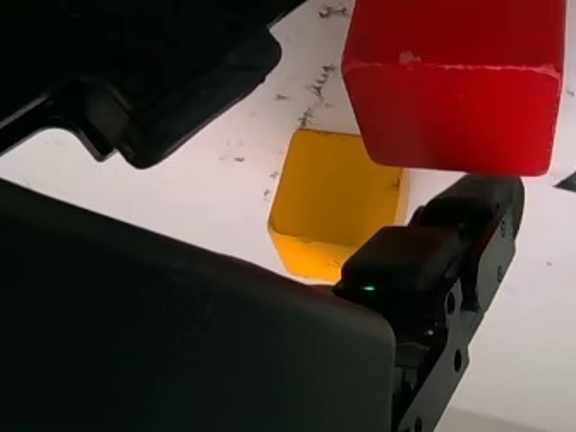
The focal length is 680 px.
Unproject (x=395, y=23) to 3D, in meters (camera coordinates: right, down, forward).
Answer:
(0.023, -0.041, 0.138)

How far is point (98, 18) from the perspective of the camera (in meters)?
0.079

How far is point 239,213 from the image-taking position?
371 millimetres

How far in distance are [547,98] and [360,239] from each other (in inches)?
4.84

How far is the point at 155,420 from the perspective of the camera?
0.066 m

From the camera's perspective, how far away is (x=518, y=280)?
369 mm

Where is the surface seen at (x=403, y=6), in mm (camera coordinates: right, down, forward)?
(25, -45, 139)

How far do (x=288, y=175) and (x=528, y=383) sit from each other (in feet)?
1.389

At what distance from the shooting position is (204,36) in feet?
0.279

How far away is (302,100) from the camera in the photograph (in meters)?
0.253

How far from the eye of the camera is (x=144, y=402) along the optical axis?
0.214 feet

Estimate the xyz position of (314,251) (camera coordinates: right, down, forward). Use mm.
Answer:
(10, 13, 256)

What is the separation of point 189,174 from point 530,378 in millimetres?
379

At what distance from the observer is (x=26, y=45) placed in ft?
0.249

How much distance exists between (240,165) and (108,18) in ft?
0.778

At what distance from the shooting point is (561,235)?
0.308 metres
